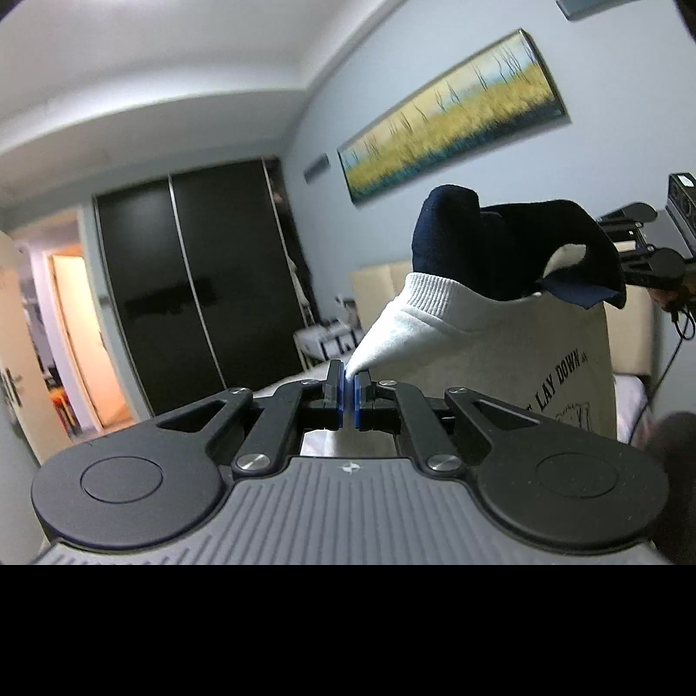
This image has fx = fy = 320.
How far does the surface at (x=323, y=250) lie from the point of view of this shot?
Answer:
2.53 m.
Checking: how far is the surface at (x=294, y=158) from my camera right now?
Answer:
2.54 m.
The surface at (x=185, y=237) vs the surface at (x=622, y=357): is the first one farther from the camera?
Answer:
Yes.
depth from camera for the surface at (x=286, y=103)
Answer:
2.09 m.
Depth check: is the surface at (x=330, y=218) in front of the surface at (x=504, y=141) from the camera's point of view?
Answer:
No.
